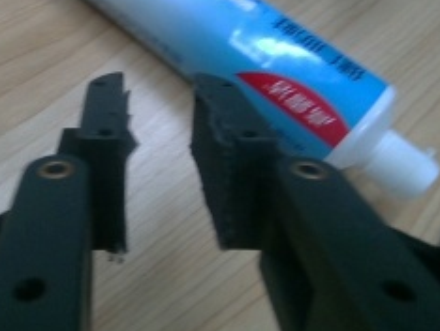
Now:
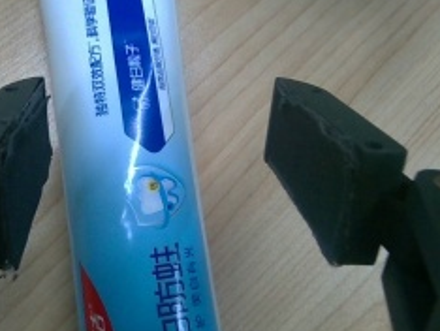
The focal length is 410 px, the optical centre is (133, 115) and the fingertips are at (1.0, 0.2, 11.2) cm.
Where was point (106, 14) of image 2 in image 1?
out of view
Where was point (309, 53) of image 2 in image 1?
[284, 10]
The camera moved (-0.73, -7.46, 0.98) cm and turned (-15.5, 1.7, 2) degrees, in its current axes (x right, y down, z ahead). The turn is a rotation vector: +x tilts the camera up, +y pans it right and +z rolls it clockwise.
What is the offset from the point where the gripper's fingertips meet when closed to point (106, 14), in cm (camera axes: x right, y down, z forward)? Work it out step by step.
Same point in image 1: out of view, so can't triangulate
Estimated depth ≈ 12.2 cm
Right of the camera = (x - centre x) * depth / focal length = (106 - 133) * 12.2 / 410 = -0.8 cm
Down from the camera = (y - centre y) * depth / focal length = (14 - 115) * 12.2 / 410 = -3.0 cm
Offset = (right, down, depth) - fingertips = (-0.8, -3.0, 12.2) - (1.0, 0.2, 11.2) = (-1.8, -3.2, 1.0) cm
Is that point where the fingertips would close? no
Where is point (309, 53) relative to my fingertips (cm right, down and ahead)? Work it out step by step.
Same point in image 1: (284, 10)
Lens distortion: small
With the camera's turn undone = (284, 10) rotated by (15.5, -1.7, -2) degrees = (281, -124)
Parallax in y = -124 - 53 = -177 px
Pixels from centre = -124 - 115 = -239 px
Depth = (focal length * move down - pixels from centre * move ahead) / parallax = (410 * (-7.46) - (-239) * 0.98) / (-177) = (-3058.6 - (-234.22)) / (-177) = -2824.38 / (-177) = 16.0 cm
Right of the camera = (x - centre x) * depth / focal length = (309 - 133) * 16.0 / 410 = 6.9 cm
Down from the camera = (y - centre y) * depth / focal length = (53 - 115) * 16.0 / 410 = -2.4 cm
Offset = (right, down, depth) - fingertips = (6.9, -2.4, 16.0) - (1.0, 0.2, 11.2) = (5.9, -2.6, 4.8) cm
Is that point where the fingertips would close? no
